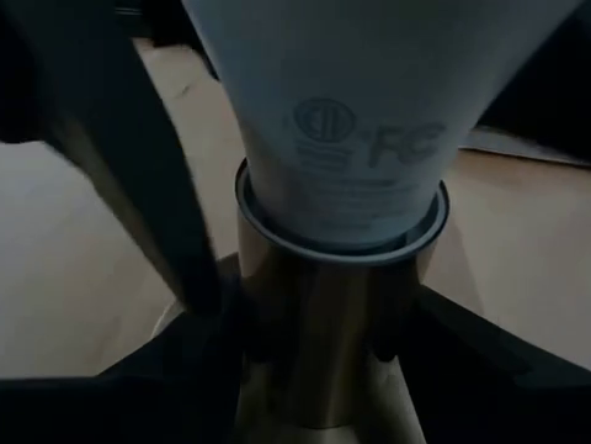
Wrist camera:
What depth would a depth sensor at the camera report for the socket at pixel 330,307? 73 mm.
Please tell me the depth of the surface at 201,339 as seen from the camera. 68 mm.
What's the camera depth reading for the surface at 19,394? 34 mm.
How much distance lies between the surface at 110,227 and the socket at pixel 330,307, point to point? 121 mm.
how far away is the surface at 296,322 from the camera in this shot 78 mm.
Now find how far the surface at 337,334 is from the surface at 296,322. 9 mm.
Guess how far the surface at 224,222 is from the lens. 167 mm.
